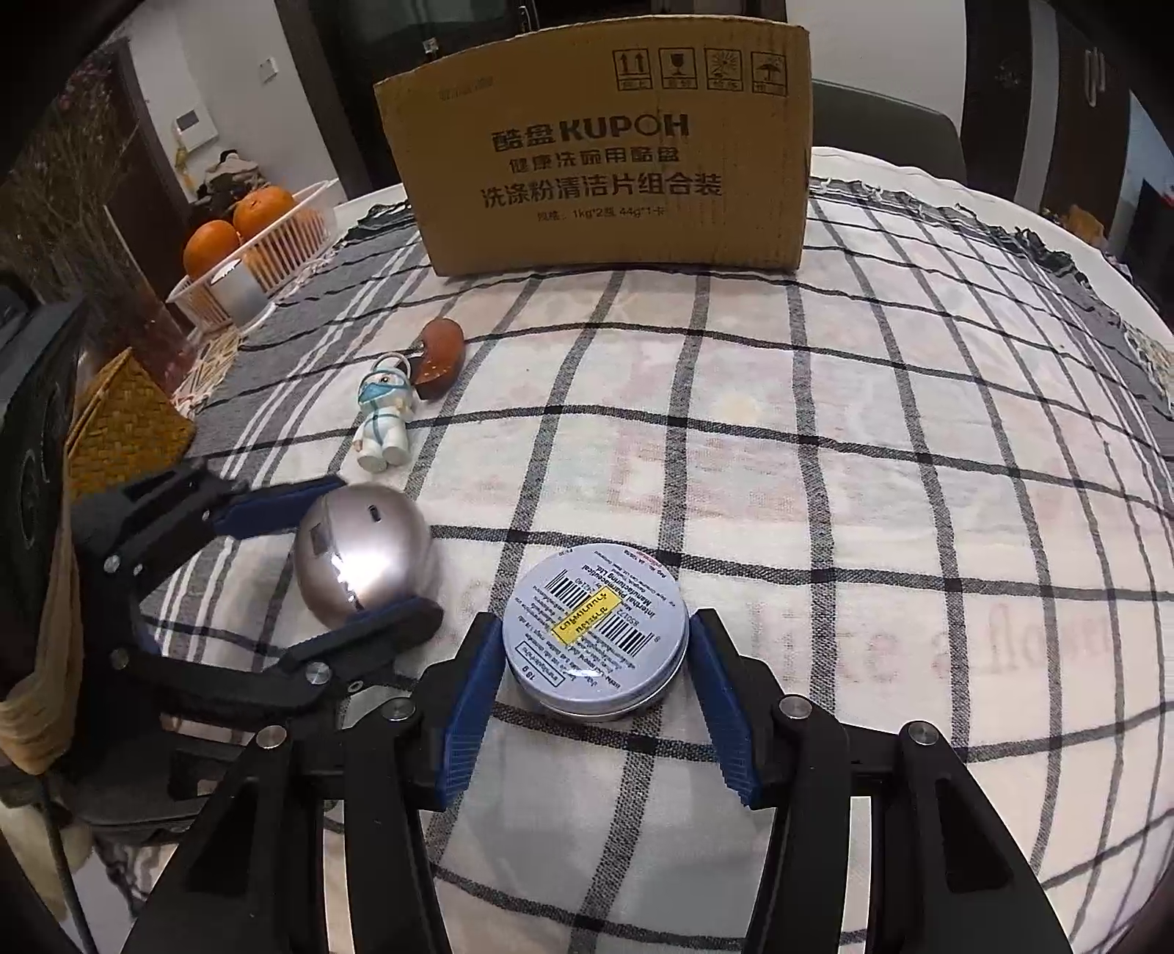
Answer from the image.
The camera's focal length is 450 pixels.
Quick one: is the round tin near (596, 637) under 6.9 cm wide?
Yes.

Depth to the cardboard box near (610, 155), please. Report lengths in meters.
0.177 m.

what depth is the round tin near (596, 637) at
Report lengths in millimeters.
109 mm.

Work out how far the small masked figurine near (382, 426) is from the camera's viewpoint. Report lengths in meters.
0.176 m.

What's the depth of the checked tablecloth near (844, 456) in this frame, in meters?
0.153 m.

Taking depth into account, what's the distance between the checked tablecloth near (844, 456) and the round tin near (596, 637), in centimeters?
11.6 cm.

